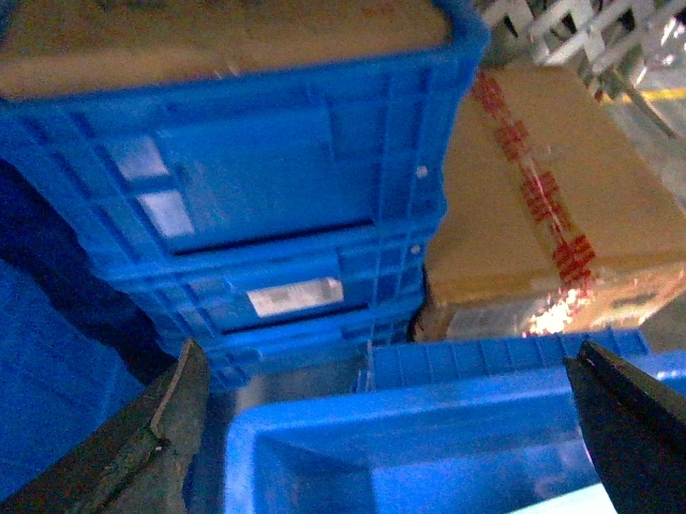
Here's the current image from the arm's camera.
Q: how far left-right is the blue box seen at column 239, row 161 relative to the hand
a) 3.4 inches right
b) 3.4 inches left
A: b
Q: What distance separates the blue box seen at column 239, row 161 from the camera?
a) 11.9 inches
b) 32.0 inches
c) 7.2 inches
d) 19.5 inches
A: a
